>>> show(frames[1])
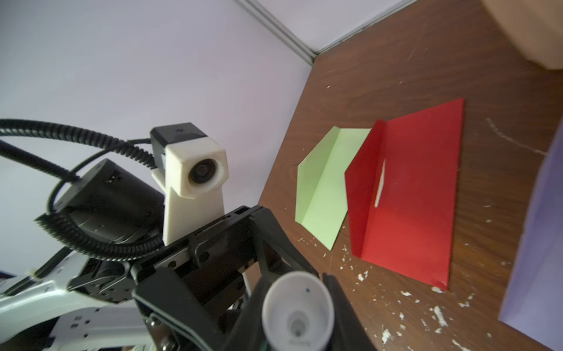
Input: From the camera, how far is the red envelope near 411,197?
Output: About 290 mm.
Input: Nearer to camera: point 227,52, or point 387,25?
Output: Point 387,25.
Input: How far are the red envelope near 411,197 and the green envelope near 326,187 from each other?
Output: About 193 mm.
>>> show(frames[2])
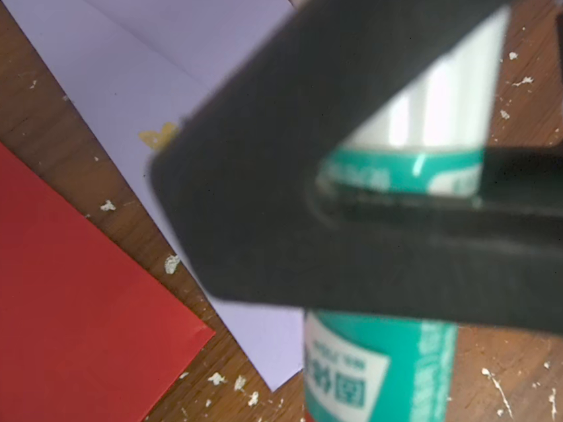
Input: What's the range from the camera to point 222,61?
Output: About 228 mm.
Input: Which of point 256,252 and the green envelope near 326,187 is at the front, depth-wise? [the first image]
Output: Point 256,252.
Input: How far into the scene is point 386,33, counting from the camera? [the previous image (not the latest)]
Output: About 459 mm.
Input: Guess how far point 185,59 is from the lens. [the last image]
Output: About 228 mm.
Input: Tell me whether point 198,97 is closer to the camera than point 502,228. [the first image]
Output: No.
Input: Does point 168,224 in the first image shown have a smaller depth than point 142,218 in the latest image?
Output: Yes.
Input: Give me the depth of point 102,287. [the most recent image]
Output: About 203 mm.
